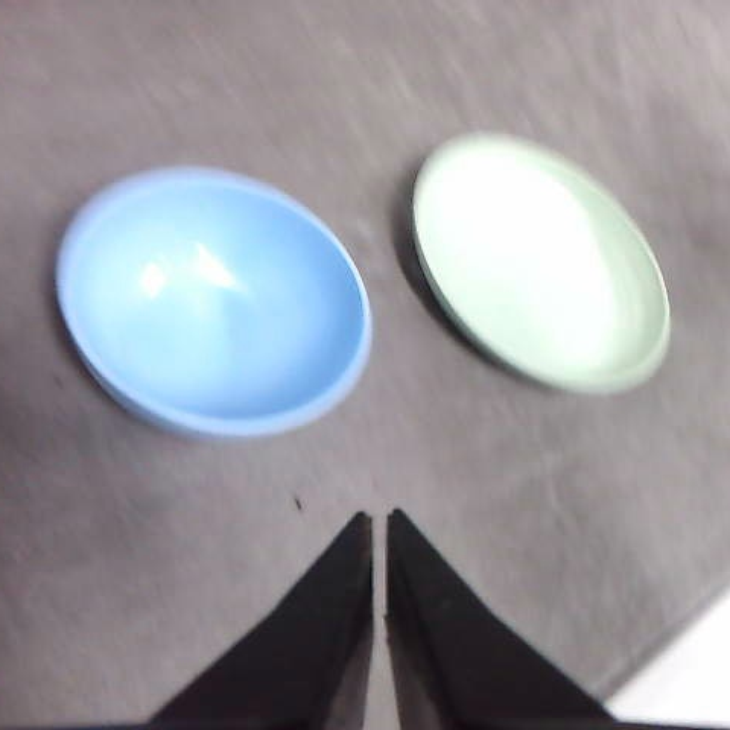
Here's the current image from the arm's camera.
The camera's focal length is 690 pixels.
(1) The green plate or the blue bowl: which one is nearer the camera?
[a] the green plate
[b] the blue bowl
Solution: b
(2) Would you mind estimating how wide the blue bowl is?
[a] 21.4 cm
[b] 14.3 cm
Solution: b
